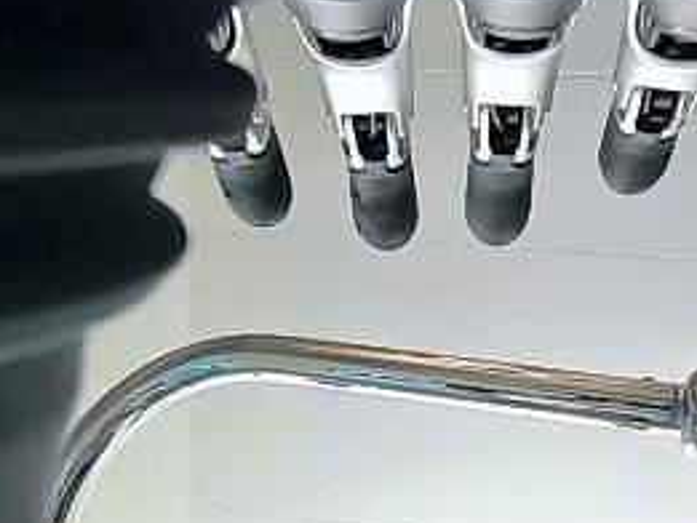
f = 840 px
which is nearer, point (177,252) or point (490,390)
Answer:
point (177,252)
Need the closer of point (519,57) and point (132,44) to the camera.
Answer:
point (132,44)
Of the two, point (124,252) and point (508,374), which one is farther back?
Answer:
point (508,374)
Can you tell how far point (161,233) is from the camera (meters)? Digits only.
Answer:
0.068
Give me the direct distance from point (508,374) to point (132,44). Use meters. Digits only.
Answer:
0.343
